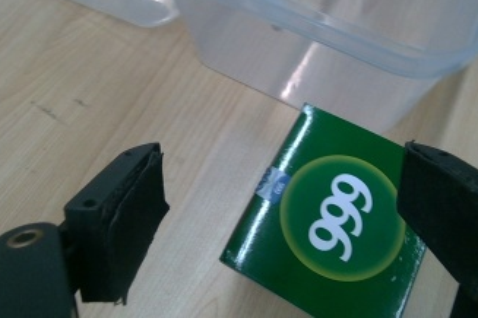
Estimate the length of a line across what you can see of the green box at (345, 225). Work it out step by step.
Actual size ≈ 7.4 cm
Edge pixels: (262, 181), (418, 264)
Size in the image = √((418 − 262)² + (264 − 181)²) = 177 px
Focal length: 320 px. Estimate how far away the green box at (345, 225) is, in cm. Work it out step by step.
Depth = focal length × actual size ÷ size in the image = 320 × 7.4 ÷ 177 = 13.4 cm
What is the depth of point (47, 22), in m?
0.28
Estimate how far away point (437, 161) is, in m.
0.08
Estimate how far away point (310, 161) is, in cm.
14.8
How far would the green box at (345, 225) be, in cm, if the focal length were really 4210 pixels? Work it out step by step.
Depth = focal length × actual size ÷ size in the image = 4210 × 7.4 ÷ 177 = 176.0 cm
